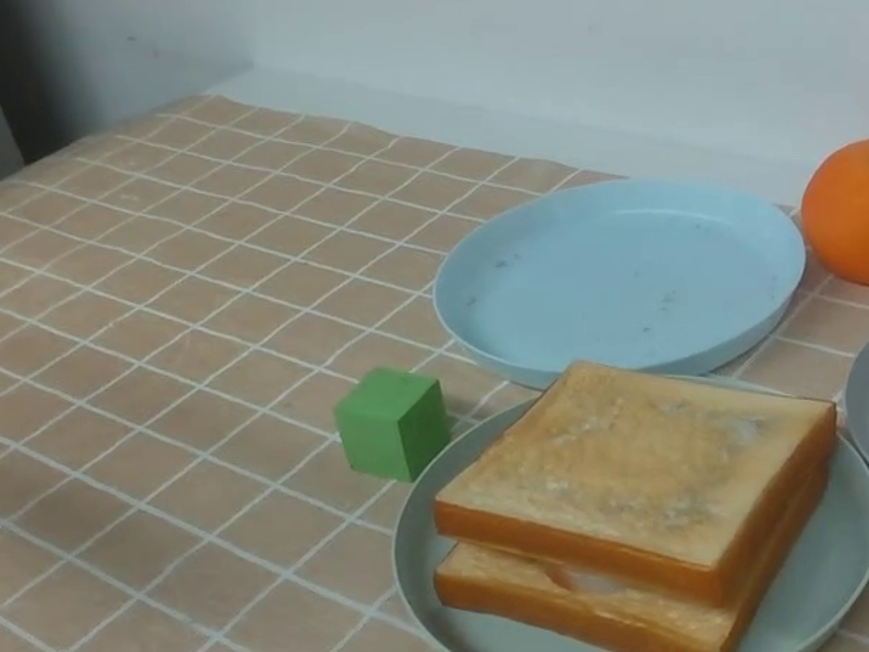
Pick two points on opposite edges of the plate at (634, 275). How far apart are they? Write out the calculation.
Real span ≈ 18.6 cm
Opposite edges: (434, 296), (804, 263)
Span in pixels = sqrt((804 - 434)^2 + (296 - 263)^2) = 371 px
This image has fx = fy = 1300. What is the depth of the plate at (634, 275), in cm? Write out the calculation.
Distance from the camera = focal length * real span / span in pixels = 1300 * 18.6 / 371 = 65.2 cm
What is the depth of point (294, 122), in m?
0.92
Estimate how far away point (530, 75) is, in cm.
84.2
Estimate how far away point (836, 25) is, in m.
0.69
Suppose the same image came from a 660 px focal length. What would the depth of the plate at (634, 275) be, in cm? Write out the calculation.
Distance from the camera = focal length * real span / span in pixels = 660 * 18.6 / 371 = 33.1 cm
